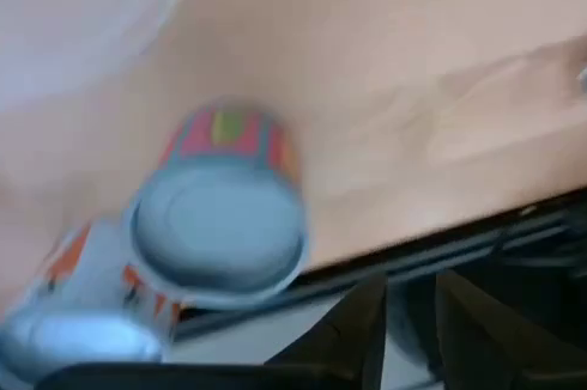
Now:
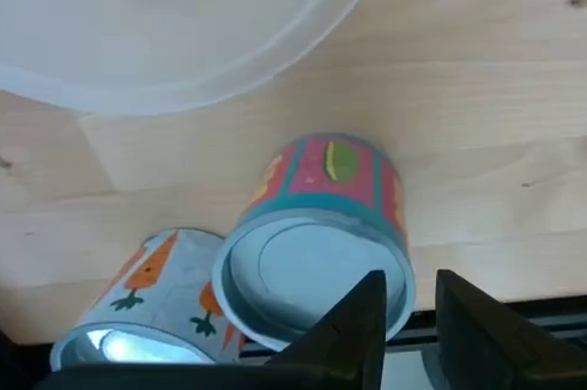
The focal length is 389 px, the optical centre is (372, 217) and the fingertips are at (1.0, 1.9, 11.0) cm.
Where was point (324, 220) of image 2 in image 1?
[217, 174]
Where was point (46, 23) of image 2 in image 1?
out of view
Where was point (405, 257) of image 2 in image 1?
[298, 201]
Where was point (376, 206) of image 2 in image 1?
[262, 154]
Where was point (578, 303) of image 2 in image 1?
[478, 226]
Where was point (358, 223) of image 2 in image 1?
[246, 170]
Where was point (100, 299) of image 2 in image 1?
[23, 292]
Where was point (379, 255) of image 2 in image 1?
[274, 198]
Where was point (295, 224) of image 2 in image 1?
[191, 181]
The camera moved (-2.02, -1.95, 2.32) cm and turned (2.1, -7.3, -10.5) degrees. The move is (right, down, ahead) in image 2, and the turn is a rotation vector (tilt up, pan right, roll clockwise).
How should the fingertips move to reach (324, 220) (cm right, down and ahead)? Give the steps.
Match in image 1: (217, 174)
Lens distortion: small
Without the rotation = (217, 174) rotated by (-2.1, 7.3, 10.5) degrees = (281, 168)
Shift in y = 168 − 220 = -52 px
Pixels from centre = 168 − 217 = -49 px
Depth = (focal length × move down − pixels from centre × move ahead) / shift = (389 × (-1.95) − (-49) × 2.32) / (-52) = (-758.55 − (-113.68)) / (-52) = -644.87 / (-52) = 12.4 cm
Right of the camera = (x − centre x) × depth / focal length = (324 − 372) × 12.4 / 389 = -1.5 cm
Down from the camera = (y − centre y) × depth / focal length = (220 − 217) × 12.4 / 389 = 0.1 cm
Offset = (right, down, depth) − fingertips = (-1.5, 0.1, 12.4) − (1.0, 1.9, 11.0) = (-2.5, -1.8, 1.4) cm
Between the fingers? no
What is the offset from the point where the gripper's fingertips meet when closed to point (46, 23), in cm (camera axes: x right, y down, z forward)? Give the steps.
Match in image 1: out of view, so can't triangulate
Depth ≈ 9.3 cm
Right of the camera = (x − centre x) × depth / focal length = (46 − 372) × 9.3 / 389 = -7.8 cm
Down from the camera = (y − centre y) × depth / focal length = (23 − 217) × 9.3 / 389 = -4.6 cm
Offset = (right, down, depth) − fingertips = (-7.8, -4.6, 9.3) − (1.0, 1.9, 11.0) = (-8.8, -6.5, -1.7) cm
Between the fingers? no
